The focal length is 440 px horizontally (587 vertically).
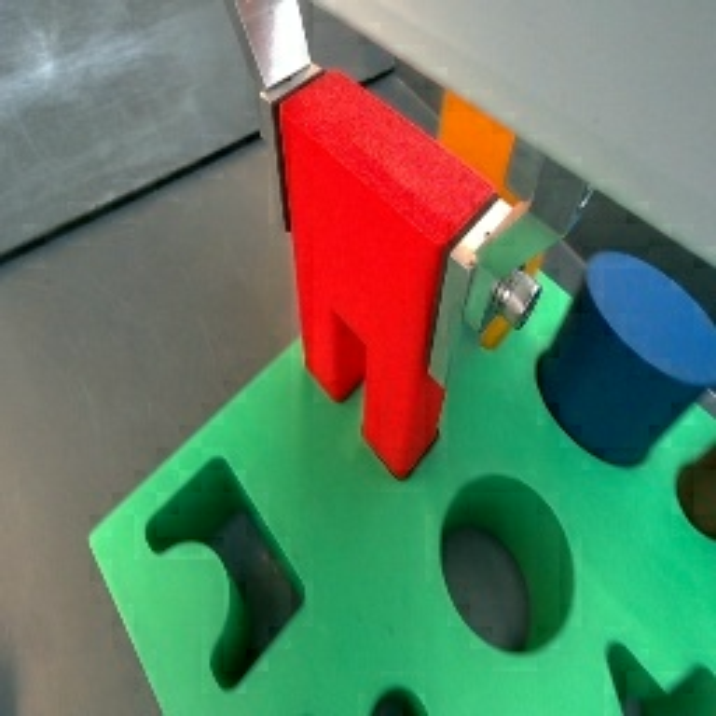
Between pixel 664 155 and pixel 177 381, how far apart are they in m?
0.253

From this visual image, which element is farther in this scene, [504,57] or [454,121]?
[454,121]

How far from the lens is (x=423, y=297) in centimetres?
11.8

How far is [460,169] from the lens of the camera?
0.117m

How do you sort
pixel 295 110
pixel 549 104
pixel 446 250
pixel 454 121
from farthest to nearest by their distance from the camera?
pixel 454 121 > pixel 295 110 > pixel 446 250 > pixel 549 104

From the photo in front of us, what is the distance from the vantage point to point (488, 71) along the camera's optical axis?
0.241ft

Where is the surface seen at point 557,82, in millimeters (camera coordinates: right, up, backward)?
(32, 32, -66)

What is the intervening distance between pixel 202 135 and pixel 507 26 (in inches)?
12.74

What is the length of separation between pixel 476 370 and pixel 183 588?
145mm

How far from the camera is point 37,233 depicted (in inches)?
11.98

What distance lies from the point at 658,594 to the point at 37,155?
40.2cm

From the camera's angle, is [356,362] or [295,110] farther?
[356,362]

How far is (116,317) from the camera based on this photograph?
0.283m

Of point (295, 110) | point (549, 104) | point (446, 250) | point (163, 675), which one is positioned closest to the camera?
point (549, 104)

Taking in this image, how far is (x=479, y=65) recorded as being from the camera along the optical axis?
0.074 m

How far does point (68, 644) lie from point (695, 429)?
0.298 meters

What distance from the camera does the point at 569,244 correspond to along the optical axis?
0.307 metres

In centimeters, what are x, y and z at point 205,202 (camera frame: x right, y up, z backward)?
(-11.0, 8.9, -33.1)

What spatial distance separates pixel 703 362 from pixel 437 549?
10.8cm

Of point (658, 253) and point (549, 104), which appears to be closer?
point (549, 104)

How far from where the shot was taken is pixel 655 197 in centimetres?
6.4

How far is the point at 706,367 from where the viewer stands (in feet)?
0.496

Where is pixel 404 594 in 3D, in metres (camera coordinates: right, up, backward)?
(0.021, -0.067, -0.165)
